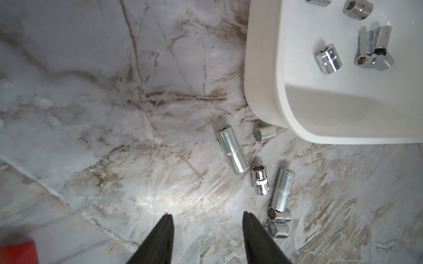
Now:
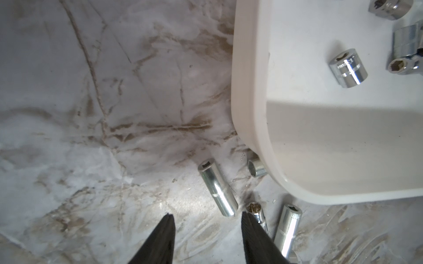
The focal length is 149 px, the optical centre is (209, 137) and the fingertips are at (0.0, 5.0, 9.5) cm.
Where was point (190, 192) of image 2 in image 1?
[208, 154]
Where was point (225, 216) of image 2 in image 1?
[236, 174]
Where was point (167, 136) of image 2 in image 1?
[192, 104]
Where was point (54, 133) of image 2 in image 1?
[99, 95]
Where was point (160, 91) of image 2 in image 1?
[187, 66]
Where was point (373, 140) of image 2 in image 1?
[345, 119]
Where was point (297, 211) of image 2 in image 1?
[291, 171]
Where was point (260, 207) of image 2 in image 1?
[263, 168]
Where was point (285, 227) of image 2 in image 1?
[282, 185]
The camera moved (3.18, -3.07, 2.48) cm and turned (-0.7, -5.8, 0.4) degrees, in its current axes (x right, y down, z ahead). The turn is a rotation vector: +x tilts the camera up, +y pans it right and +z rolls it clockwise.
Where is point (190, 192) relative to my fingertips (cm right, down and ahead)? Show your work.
Match in image 1: (208, 154)
Lens distortion: small
Without the rotation = (208, 154) rotated by (0.7, 5.8, -0.4) degrees = (223, 152)
Shift in y = 152 − 192 = -40 px
Pixels from centre = 152 − 137 = 15 px
Depth = (focal length × move down − pixels from centre × move ahead) ÷ shift = (149 × (-3.07) − 15 × 2.48) ÷ (-40) = (-457.43 − 37.2) ÷ (-40) = -494.63 ÷ (-40) = 12.4 cm
Right of the camera ≈ -1.5 cm
Down from the camera ≈ 4.3 cm
From the fingertips = (right, down, depth) − fingertips = (-1.5, 4.3, 12.4) − (0.0, 5.0, 9.5) = (-1.5, -0.7, 2.9) cm
Between the fingers? no
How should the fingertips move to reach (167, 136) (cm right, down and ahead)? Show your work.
Match in image 1: (192, 104)
Lens distortion: small
Without the rotation = (192, 104) rotated by (0.7, 5.8, -0.4) degrees = (207, 102)
Shift in x = 207 − 167 = 40 px
Pixels from centre = 207 − 209 = -2 px
Depth = (focal length × move right − pixels from centre × move ahead) ÷ shift = (149 × 3.18 − (-2) × 2.48) ÷ 40 = (473.82 − (-4.96)) ÷ 40 = 478.78 ÷ 40 = 12.0 cm
Right of the camera = (x − centre x) × depth ÷ focal length = (167 − 209) × 12.0 ÷ 149 = -3.4 cm
Down from the camera = (y − centre y) × depth ÷ focal length = (136 − 137) × 12.0 ÷ 149 = -0.1 cm
From the fingertips = (right, down, depth) − fingertips = (-3.4, -0.1, 12.0) − (0.0, 5.0, 9.5) = (-3.4, -5.1, 2.5) cm
Between the fingers? no
